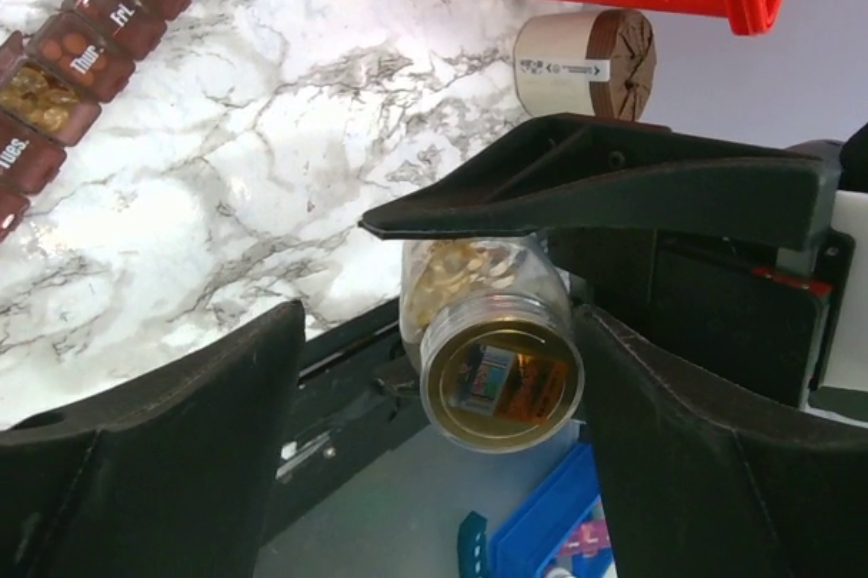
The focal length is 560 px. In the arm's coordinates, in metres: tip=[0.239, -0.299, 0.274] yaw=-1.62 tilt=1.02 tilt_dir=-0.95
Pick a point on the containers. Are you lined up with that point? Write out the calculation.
Containers: at (79, 52)
Going straight down, the gripper lands at: (436, 312)
Error right in the image ≈ 0.007 m, after correcting for the viewing angle (in raw pixels, the point is left of the landing spot)
Error up in the image ≈ 0.070 m
Image right, in the arm's axes = (cos(yaw), sin(yaw)) = (cos(-1.62), sin(-1.62)) = (-0.049, -0.999)
Image up, in the arm's axes = (-sin(yaw), cos(yaw)) = (0.999, -0.049)
Move = error right × image right + error up × image up = 0.007 × (-0.049, -0.999) + 0.070 × (0.999, -0.049) = (0.070, -0.010) m
Target = tip + move = (0.239, -0.299) + (0.070, -0.010) = (0.309, -0.309) m
Distance to move = √(0.070² + (-0.010)²) = 0.071 m
Lined up (within 0.02 m)? 0.071 ≥ 0.02, so no
